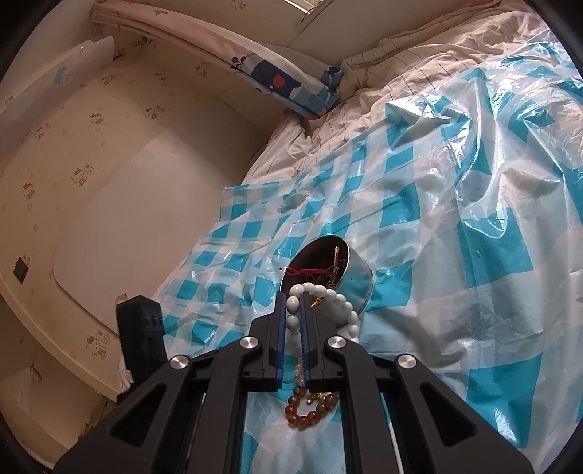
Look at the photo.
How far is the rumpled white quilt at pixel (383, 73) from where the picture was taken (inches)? 23.4 inches.
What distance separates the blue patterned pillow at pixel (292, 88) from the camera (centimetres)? 76.9 centimetres.
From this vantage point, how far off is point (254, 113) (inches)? 46.4 inches.
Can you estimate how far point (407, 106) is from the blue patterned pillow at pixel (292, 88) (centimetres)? 62.5 centimetres.
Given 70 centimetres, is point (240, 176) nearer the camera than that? No.
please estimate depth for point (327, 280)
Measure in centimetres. 26.6 centimetres.
